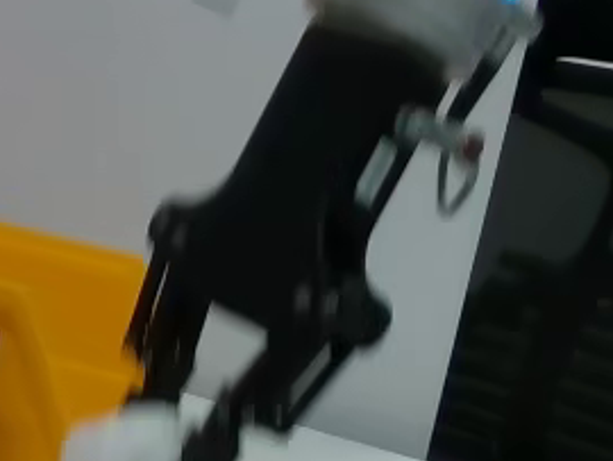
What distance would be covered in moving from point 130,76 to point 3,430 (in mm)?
413

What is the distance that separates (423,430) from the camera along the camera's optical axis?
3.024 ft

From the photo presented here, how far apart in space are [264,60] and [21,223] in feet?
0.662

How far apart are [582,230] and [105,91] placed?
3.360ft

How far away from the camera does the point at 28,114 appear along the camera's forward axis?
0.937 meters

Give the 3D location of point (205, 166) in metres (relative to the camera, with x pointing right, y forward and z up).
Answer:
(-0.067, 0.924, 0.042)

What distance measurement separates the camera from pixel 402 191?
0.903 m

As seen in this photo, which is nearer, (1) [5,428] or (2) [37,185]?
(1) [5,428]

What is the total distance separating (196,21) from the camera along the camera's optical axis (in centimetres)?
91.5

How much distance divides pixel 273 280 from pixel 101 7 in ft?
1.800

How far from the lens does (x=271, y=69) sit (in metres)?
0.912

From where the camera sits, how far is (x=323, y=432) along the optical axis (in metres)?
0.933

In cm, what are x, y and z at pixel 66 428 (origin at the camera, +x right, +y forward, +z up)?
(-9.6, 54.9, -8.0)

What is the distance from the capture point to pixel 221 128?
3.018 ft

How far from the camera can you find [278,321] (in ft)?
1.358

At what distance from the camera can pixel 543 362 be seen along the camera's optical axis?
1.795m

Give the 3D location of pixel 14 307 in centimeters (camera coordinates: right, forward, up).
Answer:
(-11.6, 54.2, -3.0)

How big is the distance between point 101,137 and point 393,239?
20.8cm

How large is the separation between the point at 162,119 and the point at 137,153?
0.029 meters
